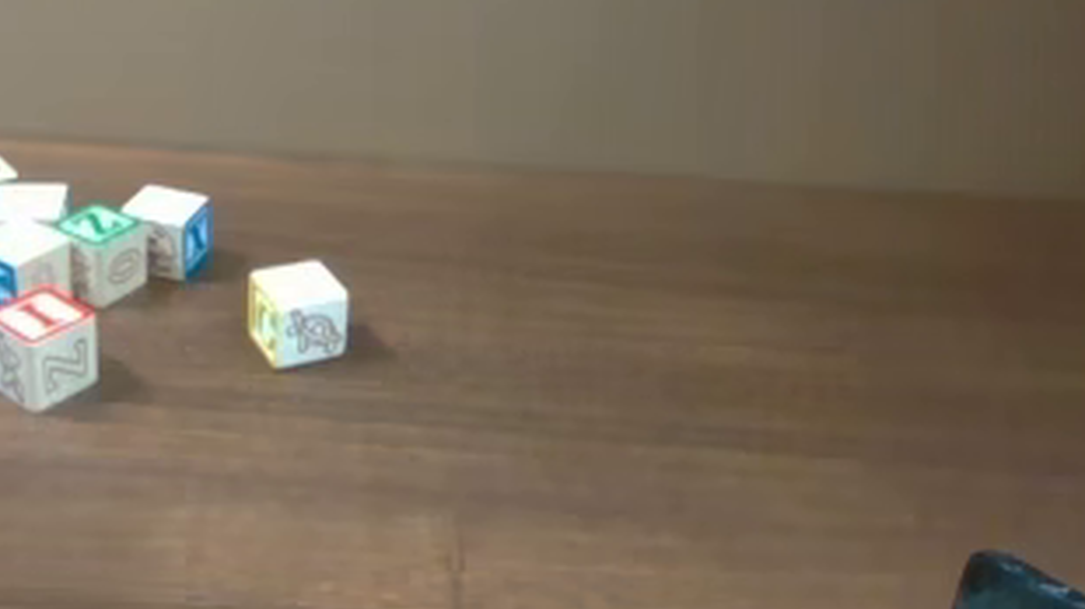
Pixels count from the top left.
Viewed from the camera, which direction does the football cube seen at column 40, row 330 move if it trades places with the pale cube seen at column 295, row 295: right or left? Right.
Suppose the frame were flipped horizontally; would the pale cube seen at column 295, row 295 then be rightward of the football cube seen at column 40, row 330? No.
